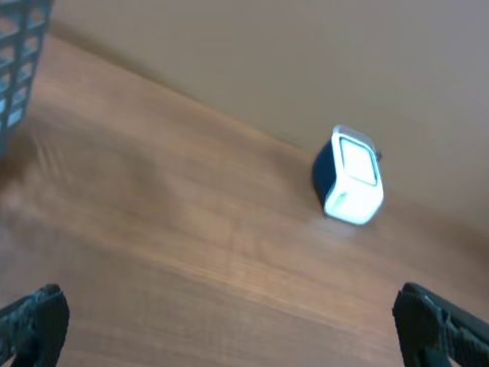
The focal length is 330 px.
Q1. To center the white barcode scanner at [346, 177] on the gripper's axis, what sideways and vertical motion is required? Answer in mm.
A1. right 165 millimetres and down 133 millimetres

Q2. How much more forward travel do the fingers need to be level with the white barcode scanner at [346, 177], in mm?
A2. 369 millimetres

